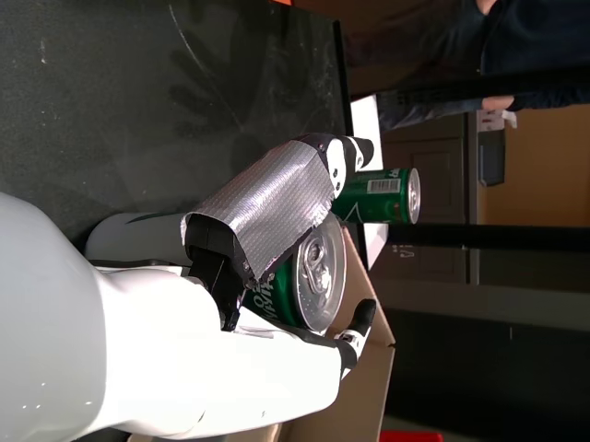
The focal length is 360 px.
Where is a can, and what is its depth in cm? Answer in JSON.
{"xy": [380, 195], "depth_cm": 32.1}
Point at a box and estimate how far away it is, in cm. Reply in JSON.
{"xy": [353, 418], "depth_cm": 37.9}
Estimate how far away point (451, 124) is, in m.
1.72
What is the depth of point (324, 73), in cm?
47.0
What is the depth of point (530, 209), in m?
2.12
